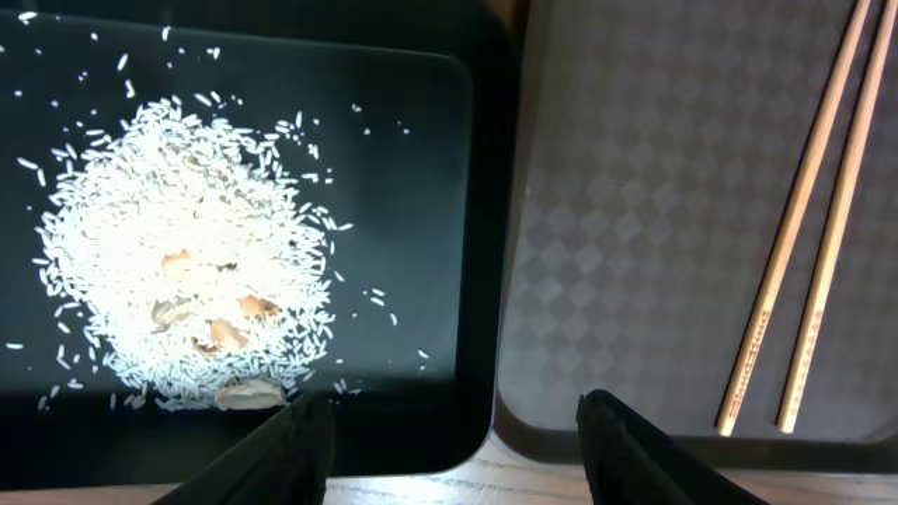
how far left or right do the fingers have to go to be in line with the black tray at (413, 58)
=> left 1.7 cm
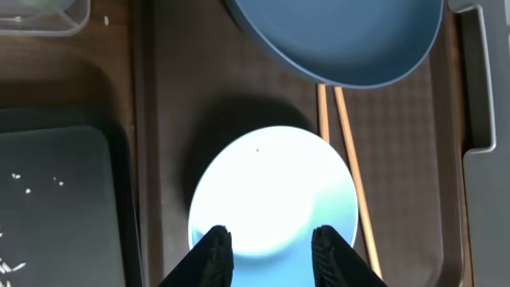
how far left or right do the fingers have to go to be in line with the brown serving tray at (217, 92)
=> left 3.8 cm
